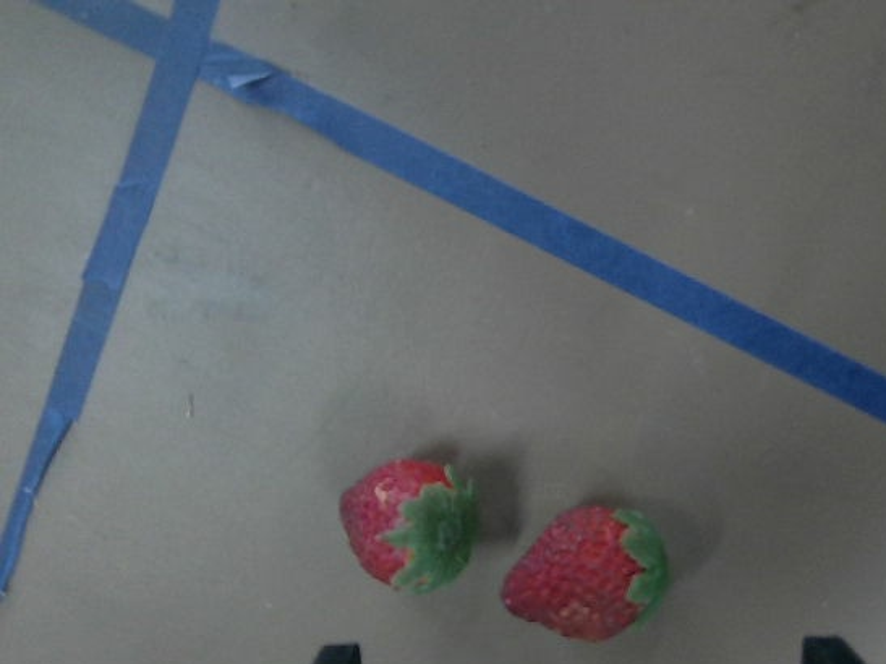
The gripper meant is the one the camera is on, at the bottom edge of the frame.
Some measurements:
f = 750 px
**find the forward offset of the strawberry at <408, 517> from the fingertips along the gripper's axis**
1.1 centimetres

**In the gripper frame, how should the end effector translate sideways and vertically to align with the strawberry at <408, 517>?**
3.7 centimetres to the left, 2.8 centimetres up

